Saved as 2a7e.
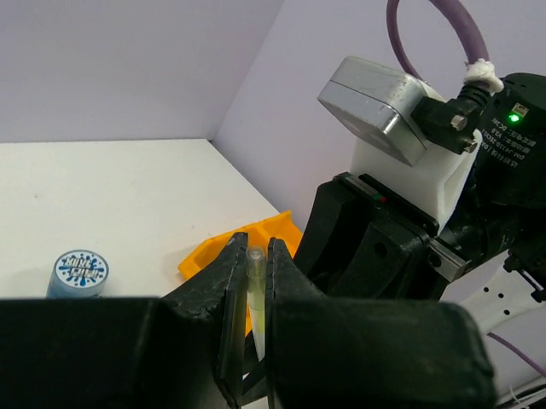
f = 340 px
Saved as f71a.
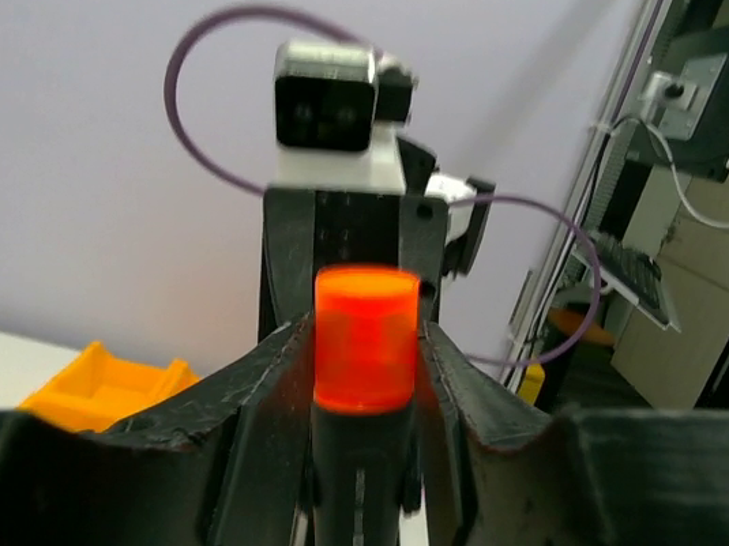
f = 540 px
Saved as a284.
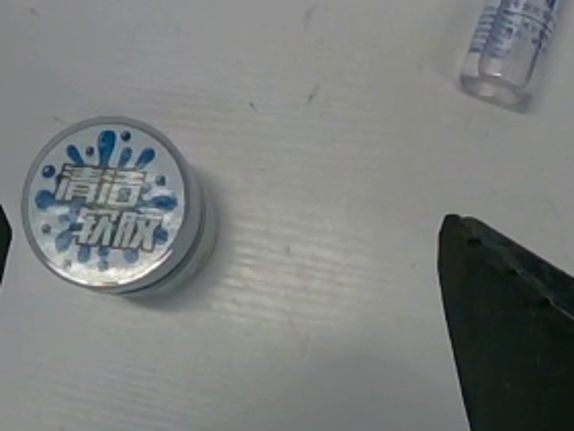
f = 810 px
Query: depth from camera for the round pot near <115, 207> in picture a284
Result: 28.7 cm
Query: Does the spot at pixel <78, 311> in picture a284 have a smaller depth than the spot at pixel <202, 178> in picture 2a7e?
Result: Yes
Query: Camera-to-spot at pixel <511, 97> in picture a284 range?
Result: 35.7 cm
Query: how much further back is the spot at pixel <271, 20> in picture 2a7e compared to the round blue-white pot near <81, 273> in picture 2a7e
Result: 43.3 cm
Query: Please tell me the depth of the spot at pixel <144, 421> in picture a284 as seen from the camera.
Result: 34.5 cm
